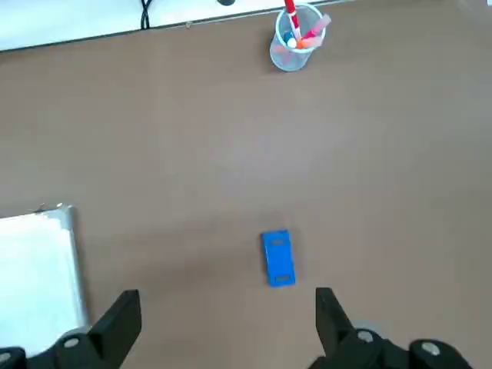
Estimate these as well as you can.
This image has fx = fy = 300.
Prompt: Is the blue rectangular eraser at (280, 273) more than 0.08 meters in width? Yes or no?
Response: No.

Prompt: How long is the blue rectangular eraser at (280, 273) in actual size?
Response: Probably 11.3 centimeters.

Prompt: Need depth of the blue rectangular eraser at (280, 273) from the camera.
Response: 59.8 centimeters.

